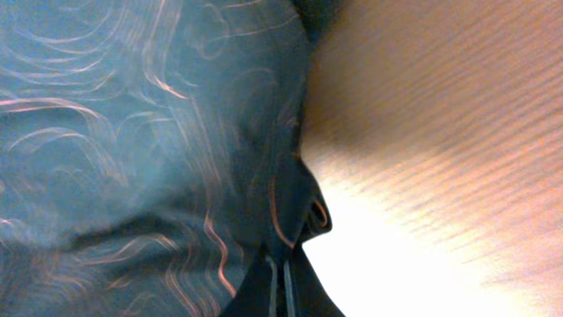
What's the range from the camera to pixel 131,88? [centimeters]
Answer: Roughly 17.0 cm.
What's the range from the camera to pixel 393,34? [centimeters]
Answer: Roughly 13.9 cm.
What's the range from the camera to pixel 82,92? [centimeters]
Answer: Roughly 17.6 cm.
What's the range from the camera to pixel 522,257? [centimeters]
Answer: Roughly 13.7 cm.
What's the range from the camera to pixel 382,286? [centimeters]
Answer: Roughly 15.4 cm.
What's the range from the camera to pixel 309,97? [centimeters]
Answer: Roughly 15.2 cm.
